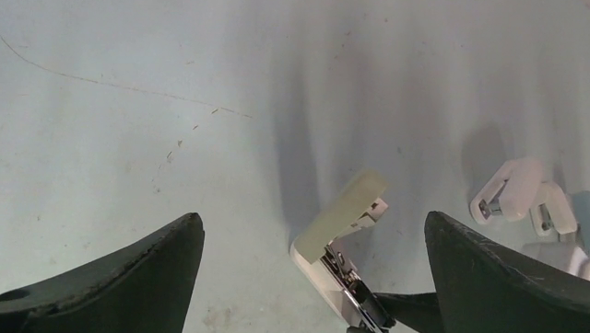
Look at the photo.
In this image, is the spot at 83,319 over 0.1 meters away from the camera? no
